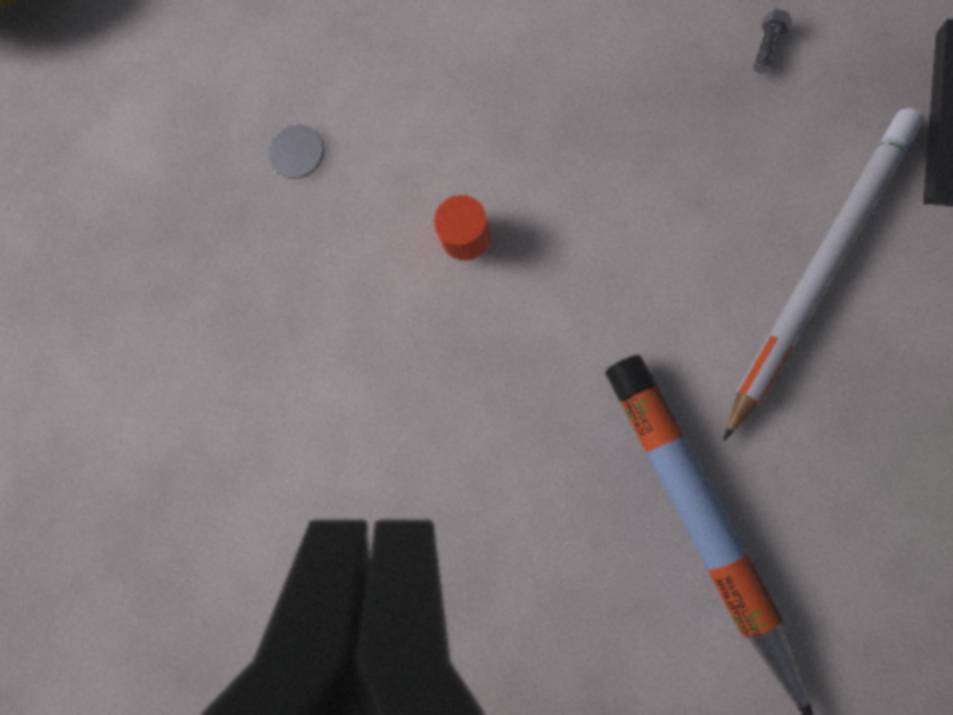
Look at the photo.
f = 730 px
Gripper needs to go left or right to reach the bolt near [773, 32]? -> Right.
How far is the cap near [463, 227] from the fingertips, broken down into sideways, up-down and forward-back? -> Right: 2.1 centimeters; up: 2.0 centimeters; forward: 18.5 centimeters.
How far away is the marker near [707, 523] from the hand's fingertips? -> ~17.5 centimeters.
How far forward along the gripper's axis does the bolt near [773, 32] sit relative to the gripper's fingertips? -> ~22.0 centimeters.
